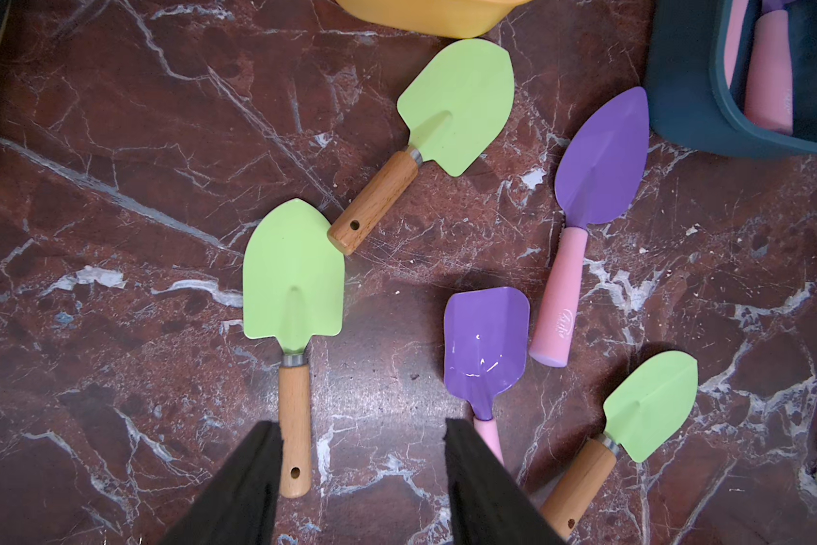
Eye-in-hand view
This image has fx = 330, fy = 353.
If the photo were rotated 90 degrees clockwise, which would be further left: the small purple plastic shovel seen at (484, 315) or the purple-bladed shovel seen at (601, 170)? the small purple plastic shovel
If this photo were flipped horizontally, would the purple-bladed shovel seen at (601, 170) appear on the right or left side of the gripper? left
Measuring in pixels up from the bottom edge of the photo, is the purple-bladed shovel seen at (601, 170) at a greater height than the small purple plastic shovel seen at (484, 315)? yes
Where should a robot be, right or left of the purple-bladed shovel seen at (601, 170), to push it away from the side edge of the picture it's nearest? right
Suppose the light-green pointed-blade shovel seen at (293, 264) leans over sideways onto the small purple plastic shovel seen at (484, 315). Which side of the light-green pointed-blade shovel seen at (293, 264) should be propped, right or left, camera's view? right
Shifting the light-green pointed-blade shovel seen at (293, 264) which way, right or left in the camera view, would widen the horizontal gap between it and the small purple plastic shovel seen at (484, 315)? left
